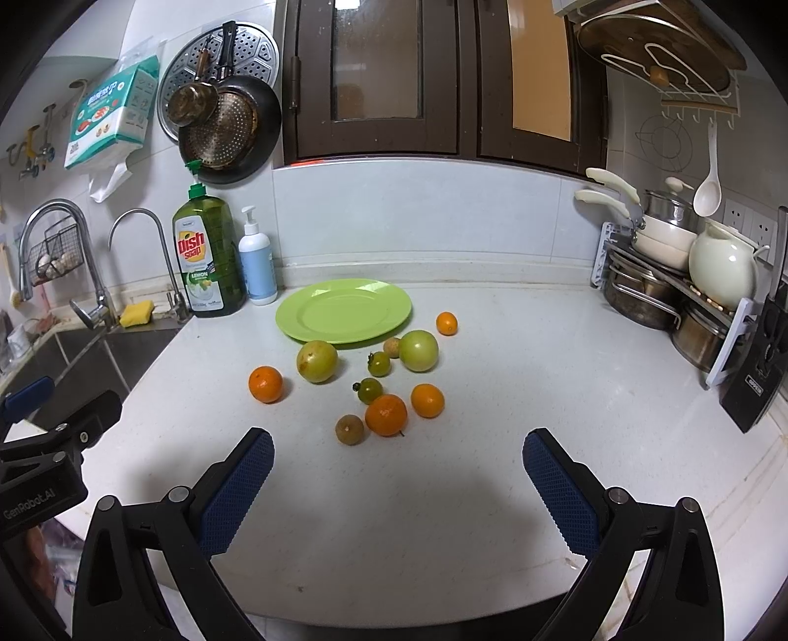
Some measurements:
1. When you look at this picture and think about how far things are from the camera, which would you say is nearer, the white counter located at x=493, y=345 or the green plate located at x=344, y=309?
The white counter
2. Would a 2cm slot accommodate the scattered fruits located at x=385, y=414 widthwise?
No
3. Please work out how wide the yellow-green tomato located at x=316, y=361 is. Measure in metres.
Approx. 0.050m
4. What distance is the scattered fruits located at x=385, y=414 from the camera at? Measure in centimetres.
Approx. 27.3cm
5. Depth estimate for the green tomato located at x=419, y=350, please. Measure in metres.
Approx. 0.349m
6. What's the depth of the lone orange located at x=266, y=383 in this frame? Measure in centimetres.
Approx. 30.6cm
